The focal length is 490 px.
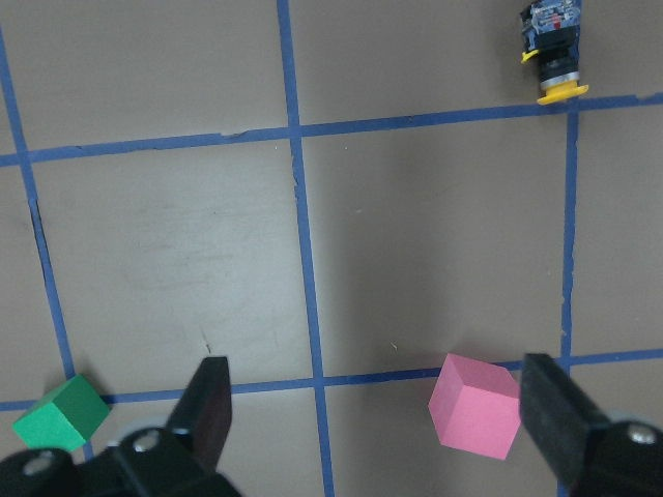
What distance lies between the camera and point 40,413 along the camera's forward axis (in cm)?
42.1

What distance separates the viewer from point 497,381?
1.409 ft

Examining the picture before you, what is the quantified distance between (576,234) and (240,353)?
328 mm

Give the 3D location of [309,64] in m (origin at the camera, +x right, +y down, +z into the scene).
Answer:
(-0.026, -0.151, 0.402)

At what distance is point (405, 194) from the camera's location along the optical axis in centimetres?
42.7

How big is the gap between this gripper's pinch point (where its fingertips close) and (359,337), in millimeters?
302

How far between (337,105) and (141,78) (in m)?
0.165

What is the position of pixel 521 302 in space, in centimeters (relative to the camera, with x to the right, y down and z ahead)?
(16.9, 5.2, 45.1)

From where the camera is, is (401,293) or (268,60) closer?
(268,60)

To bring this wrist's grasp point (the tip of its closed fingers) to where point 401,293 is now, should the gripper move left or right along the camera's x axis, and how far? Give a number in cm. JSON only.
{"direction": "right", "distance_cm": 4.5}

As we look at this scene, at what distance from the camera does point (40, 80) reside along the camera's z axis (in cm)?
40.4

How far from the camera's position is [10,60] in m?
0.400

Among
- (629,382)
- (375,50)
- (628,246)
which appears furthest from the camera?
(629,382)

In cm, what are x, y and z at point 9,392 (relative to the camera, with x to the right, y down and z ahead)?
(-32.3, 14.3, 47.1)

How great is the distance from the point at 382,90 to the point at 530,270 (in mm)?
210

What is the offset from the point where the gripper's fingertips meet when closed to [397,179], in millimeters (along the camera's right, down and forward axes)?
(39, -97, 265)

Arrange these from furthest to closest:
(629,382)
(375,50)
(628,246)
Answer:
(629,382)
(628,246)
(375,50)

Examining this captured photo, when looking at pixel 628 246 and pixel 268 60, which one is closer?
pixel 268 60

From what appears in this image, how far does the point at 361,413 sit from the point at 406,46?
1.117ft

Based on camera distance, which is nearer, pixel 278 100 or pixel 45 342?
pixel 278 100

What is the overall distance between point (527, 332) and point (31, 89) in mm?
489

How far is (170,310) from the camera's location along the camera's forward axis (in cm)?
45.1

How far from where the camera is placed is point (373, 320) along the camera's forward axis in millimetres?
454

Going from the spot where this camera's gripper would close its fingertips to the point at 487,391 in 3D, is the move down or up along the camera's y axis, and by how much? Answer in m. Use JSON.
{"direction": "down", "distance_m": 0.083}

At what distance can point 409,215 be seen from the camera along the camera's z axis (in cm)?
43.2

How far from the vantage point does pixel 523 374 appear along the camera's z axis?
143mm

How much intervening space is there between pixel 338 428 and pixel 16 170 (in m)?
0.378
